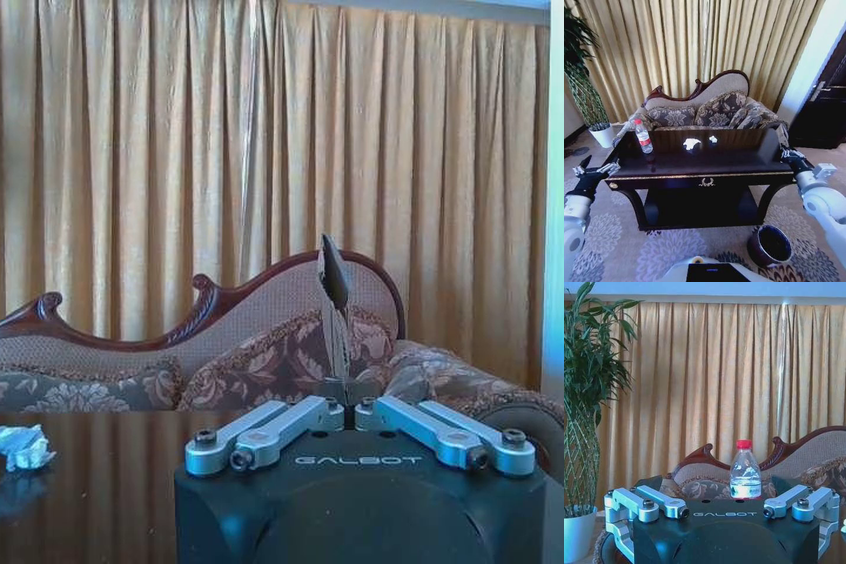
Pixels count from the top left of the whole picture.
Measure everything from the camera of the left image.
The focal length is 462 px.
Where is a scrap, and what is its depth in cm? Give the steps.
Position in the image: (20, 446)
Edges: (20, 427), (21, 470)
Apparent size = √((21 - 20)² + (470 - 427)²) = 43 px
Real size ≈ 4.2 cm
Distance = focal length × real size / apparent size = 462 × 4.2 / 43 = 45.1 cm
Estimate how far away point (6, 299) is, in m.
2.220
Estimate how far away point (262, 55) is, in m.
2.319
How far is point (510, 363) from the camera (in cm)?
256.3
